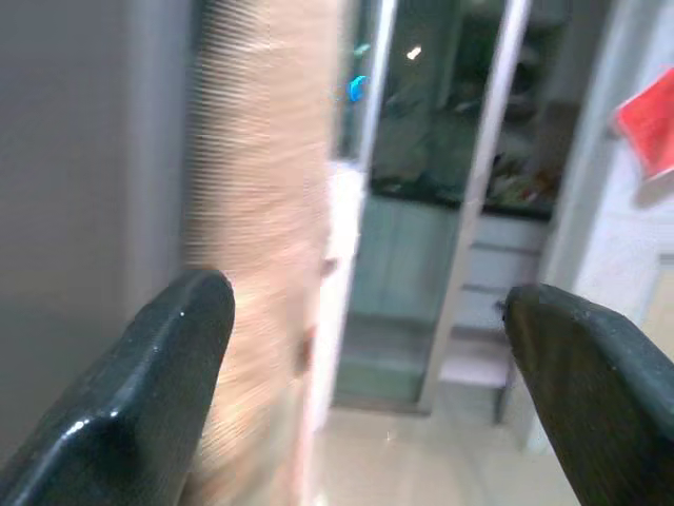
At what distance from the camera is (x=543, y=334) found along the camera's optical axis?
0.083 meters

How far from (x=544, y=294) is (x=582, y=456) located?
0.100ft

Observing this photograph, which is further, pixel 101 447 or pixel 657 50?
pixel 657 50

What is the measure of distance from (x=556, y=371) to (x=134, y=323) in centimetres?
7.5

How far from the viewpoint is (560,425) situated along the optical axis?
0.253 ft

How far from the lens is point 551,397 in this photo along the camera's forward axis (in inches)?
3.18

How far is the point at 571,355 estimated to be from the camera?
0.075 meters

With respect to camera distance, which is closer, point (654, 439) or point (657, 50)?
point (654, 439)

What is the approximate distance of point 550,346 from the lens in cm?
8.1

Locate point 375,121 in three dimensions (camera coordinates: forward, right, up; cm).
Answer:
(109.0, 9.5, 33.8)

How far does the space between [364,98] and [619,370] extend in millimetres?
1097

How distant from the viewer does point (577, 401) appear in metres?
0.072

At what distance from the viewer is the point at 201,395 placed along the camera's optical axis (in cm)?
8.1

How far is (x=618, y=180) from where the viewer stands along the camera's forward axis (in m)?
1.103

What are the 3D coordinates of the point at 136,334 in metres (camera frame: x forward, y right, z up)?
(0.068, -0.032, -0.012)

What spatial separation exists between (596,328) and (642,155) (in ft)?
4.106

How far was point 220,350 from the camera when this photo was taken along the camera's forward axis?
92mm

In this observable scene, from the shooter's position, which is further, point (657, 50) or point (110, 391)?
point (657, 50)

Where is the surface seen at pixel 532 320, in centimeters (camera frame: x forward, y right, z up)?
(8.8, 4.0, -1.3)
